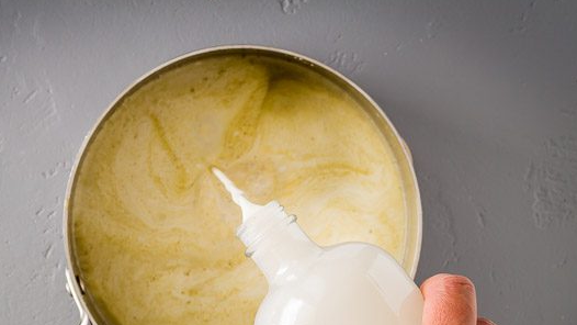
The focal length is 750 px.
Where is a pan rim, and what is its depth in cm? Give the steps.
Location: (115, 103)
Edges: (79, 304), (365, 93)
Apparent size = sqrt((365 - 79)^2 + (304 - 93)^2) = 355 px
True size ≈ 20.3 cm
Depth = focal length * true size / apparent size = 750 * 20.3 / 355 = 42.9 cm
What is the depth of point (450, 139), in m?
0.491
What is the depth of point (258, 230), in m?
0.369
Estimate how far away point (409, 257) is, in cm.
44.9
